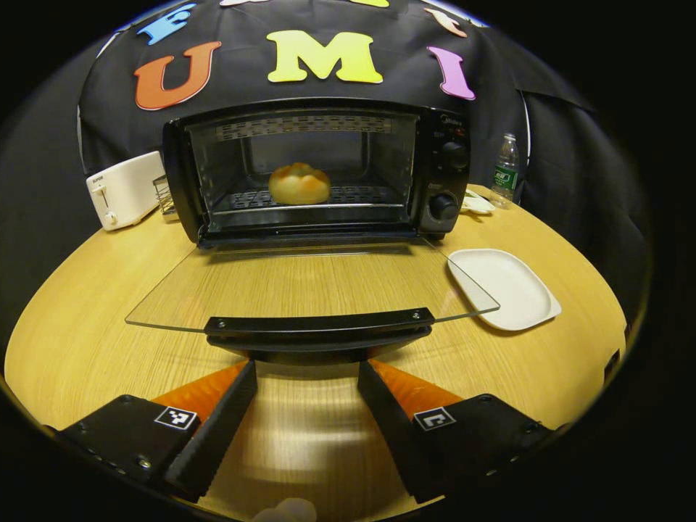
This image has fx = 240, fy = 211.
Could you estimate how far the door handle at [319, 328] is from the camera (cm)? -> The camera is 11.3 cm from the door handle at [319, 328].
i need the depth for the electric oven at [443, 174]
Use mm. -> Looks like 222 mm.
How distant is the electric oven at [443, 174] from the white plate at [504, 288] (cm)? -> Roughly 15.9 cm in a straight line.
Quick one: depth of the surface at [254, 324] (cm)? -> Depth: 11.1 cm.
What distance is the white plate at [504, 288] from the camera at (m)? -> It's about 0.223 m away.
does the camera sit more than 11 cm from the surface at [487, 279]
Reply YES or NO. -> YES
